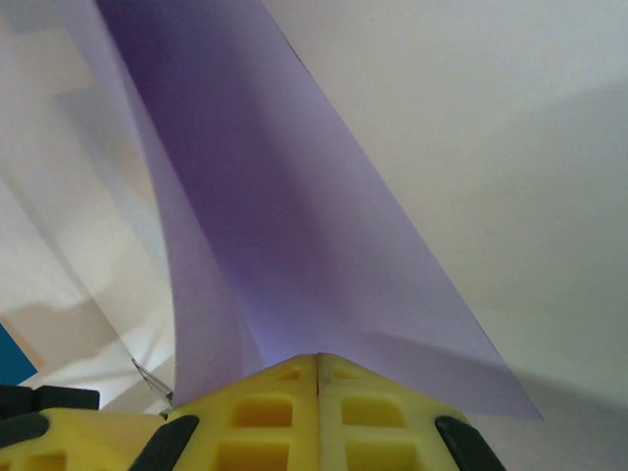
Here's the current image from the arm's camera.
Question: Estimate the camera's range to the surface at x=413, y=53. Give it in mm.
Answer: Approx. 65 millimeters.

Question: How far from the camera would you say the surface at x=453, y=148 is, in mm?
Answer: Approx. 69 millimeters.

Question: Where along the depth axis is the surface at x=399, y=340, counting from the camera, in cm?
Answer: Approx. 10.8 centimeters.

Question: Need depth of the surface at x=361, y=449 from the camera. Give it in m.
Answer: Approx. 0.059 meters.

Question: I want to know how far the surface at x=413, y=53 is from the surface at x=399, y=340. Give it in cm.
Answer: Approx. 7.4 centimeters.

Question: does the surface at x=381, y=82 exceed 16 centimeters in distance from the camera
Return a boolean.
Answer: False

